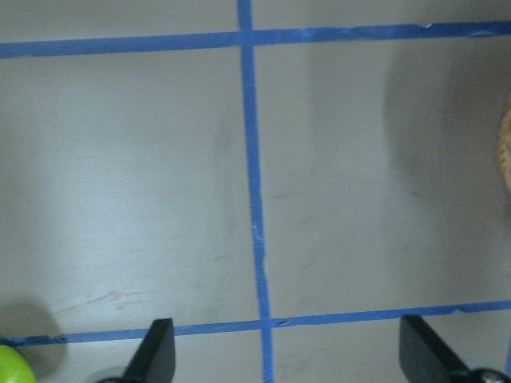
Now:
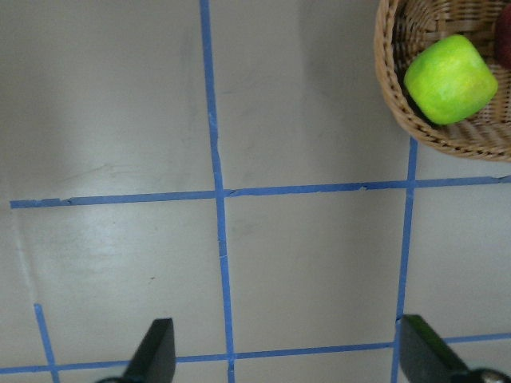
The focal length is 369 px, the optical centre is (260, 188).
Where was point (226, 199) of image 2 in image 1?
[274, 330]
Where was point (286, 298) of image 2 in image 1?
out of view
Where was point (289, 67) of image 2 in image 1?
[367, 161]
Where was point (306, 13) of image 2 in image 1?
[396, 88]
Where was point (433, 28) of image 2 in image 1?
out of view
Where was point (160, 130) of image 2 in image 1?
[184, 248]
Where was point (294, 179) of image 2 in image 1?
[367, 304]
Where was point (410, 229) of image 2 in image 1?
out of view
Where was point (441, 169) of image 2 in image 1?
out of view
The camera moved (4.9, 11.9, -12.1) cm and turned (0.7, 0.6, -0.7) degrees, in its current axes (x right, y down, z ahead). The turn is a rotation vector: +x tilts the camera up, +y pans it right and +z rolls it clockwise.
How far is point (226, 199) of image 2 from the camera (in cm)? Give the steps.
In image 1: (274, 330)
Lens distortion: small
With the camera's turn undone = (274, 330) rotated by (-0.7, -0.6, 0.7) degrees = (268, 335)
Parallax in y = 335 - 199 = 136 px
Pixels from centre = 335 - 188 = 147 px
Depth = (focal length × move down - pixels from centre × move ahead) / parallax = (369 × 11.9 - 147 × (-12.1)) / 136 = (4391.1 - (-1778.7)) / 136 = 6169.8 / 136 = 45.4 cm
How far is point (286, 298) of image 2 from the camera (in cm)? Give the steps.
In image 1: out of view, so can't triangulate
Depth ≈ 49.4 cm
